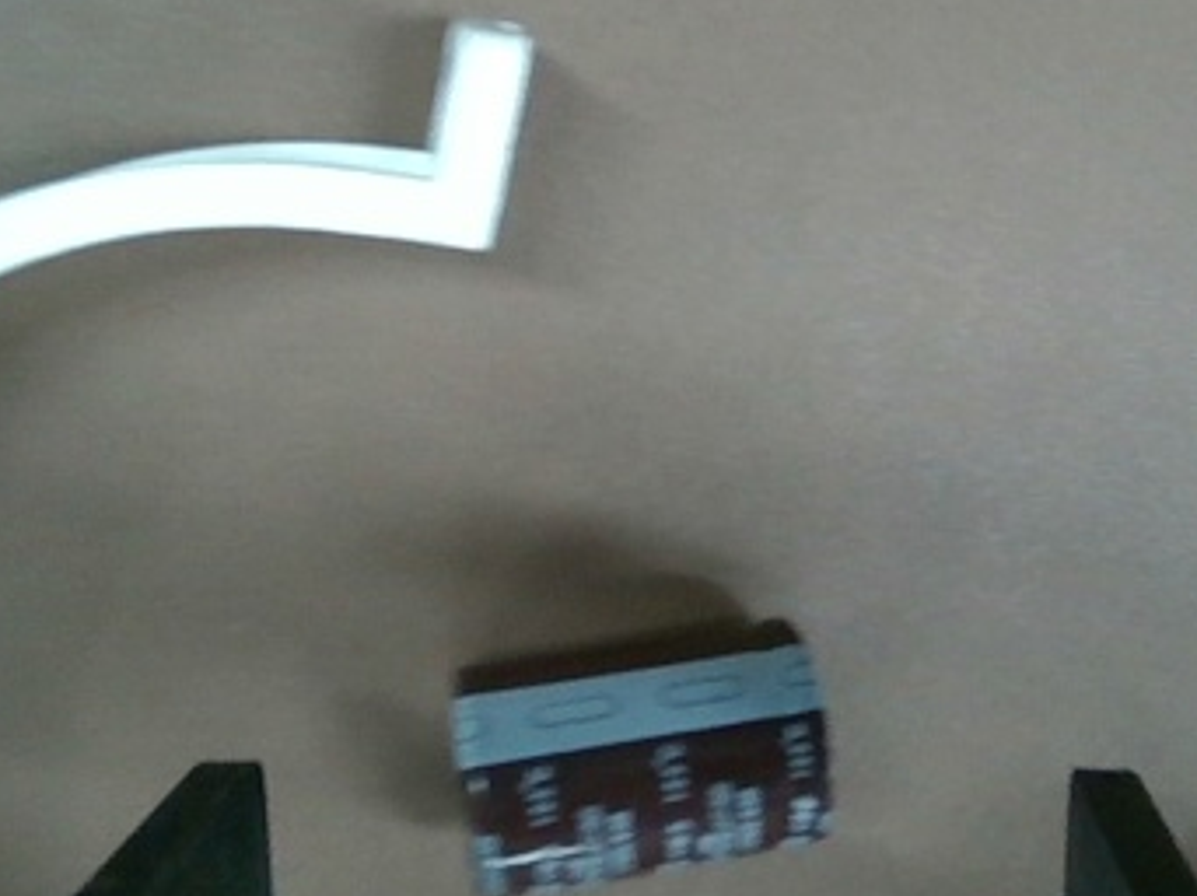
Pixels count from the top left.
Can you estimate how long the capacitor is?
around 4.7 cm
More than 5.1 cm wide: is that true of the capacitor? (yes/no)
no
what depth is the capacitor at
around 17.1 cm
